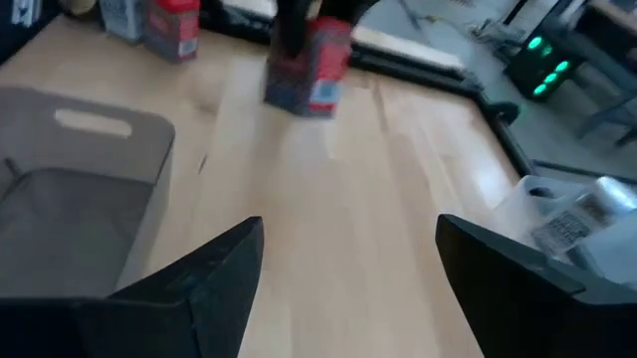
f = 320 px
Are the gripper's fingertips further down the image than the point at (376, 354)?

No.

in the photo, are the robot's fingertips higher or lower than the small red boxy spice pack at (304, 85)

In the photo, the robot's fingertips appear lower than the small red boxy spice pack at (304, 85).

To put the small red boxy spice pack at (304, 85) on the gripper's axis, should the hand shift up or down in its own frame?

Go up.

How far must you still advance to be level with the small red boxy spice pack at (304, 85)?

Around 7.5 in to go.

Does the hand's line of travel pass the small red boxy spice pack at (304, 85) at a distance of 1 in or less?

no

